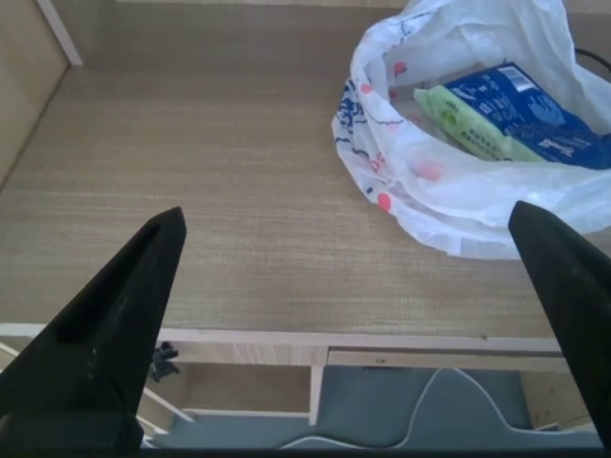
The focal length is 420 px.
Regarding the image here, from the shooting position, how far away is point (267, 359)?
1.452ft

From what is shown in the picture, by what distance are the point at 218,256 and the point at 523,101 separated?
334 mm

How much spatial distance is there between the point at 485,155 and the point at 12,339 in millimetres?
497

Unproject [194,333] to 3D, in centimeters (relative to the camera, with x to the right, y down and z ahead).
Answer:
(-8.9, 8.4, 33.5)

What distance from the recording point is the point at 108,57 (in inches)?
20.07

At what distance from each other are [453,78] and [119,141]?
15.00 inches

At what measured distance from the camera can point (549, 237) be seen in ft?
0.347

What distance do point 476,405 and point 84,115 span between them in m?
0.986

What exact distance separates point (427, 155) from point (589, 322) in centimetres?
26.4

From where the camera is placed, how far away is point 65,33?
1.540ft

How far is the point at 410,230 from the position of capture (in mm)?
364

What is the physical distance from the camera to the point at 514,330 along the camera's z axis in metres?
0.336

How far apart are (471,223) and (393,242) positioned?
7.2cm

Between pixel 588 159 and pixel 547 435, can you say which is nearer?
pixel 588 159

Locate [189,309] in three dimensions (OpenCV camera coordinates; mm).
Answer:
(-94, 65, 338)

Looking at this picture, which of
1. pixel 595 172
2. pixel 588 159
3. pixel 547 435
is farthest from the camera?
pixel 547 435

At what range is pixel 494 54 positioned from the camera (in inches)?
18.84

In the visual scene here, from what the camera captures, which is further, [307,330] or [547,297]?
[307,330]

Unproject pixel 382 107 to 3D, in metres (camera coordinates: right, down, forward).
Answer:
(0.064, -0.101, 0.353)

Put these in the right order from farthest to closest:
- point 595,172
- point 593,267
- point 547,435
point 547,435 > point 595,172 > point 593,267

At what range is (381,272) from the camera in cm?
36.0

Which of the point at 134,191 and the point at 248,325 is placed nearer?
the point at 248,325

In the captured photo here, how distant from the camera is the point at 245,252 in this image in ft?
1.203
